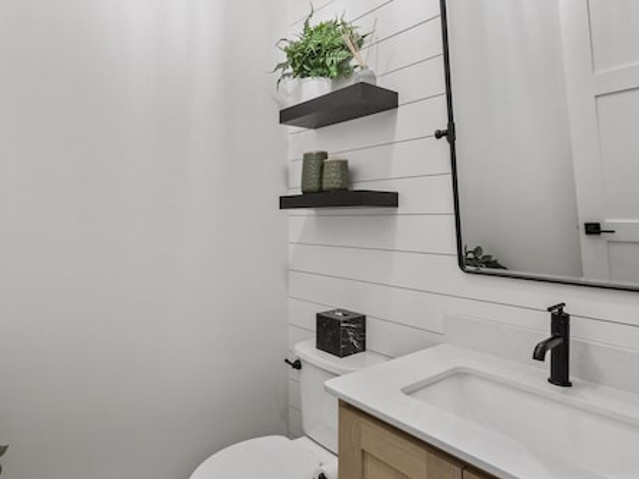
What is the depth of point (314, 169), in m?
1.641
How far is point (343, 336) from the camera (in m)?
1.553
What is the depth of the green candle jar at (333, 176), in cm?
158.2
